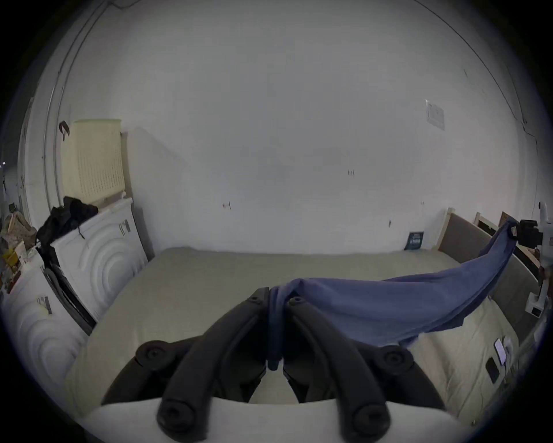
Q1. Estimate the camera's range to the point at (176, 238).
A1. around 927 mm

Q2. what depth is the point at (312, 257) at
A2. around 876 mm

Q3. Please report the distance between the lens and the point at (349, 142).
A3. around 699 mm

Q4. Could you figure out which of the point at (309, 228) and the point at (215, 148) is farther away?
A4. the point at (309, 228)

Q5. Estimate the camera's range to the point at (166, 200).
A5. around 828 mm

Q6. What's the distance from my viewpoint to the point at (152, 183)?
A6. around 784 mm

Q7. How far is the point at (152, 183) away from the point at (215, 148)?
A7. around 467 mm

